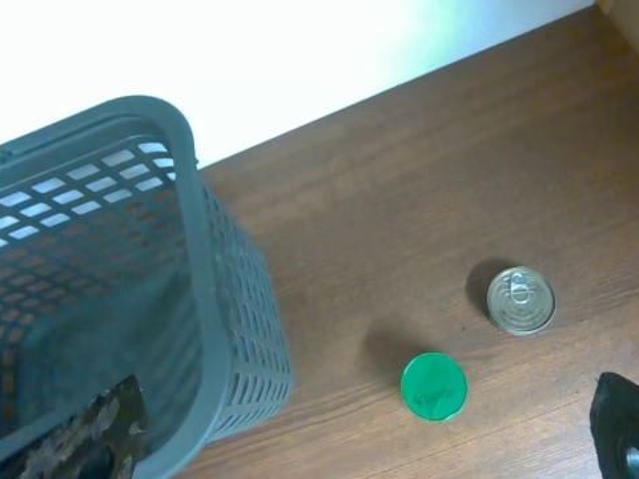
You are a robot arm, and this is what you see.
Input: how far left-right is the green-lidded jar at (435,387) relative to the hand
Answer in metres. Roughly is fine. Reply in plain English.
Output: About 0.06 metres to the right.
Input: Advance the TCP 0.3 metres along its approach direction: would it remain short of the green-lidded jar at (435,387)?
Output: nope
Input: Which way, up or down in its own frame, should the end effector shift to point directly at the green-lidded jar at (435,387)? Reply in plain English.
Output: It's down in the gripper's frame.
